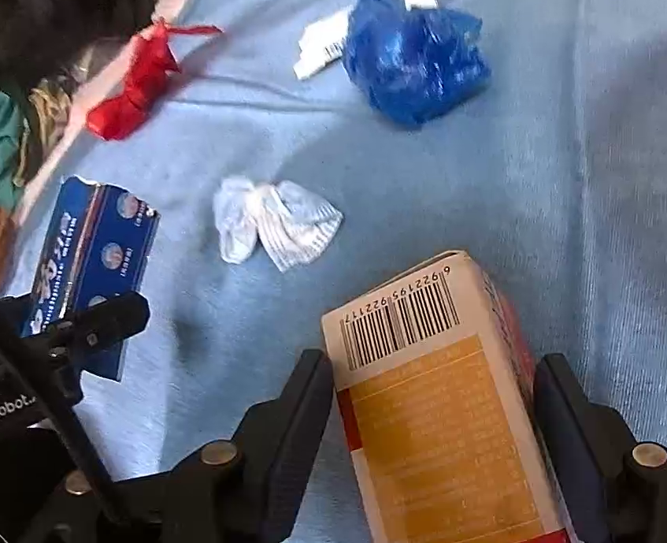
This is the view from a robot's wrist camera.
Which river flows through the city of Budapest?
The Danube
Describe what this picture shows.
Black robot grippers reach over a light blue cloth scattered with an orange and white box, a dark blue piece of packaging, a knotted white piece of material, a red bundle and a crumpled blue plastic bag.
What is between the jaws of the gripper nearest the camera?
A cardboard box with a barcode is between the jaws.
need distance the point at (237, 310) to the orange carton at (444, 425)
17.6 cm
Estimate how far from the lens the orange carton at (444, 425) is.
10.3 cm
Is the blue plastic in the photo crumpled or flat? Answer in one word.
Crumpled
distance camera the blue bag at (416, 59)
23.1 cm
What depth would a depth sensor at the camera report for the point at (68, 143)?
52.4 cm
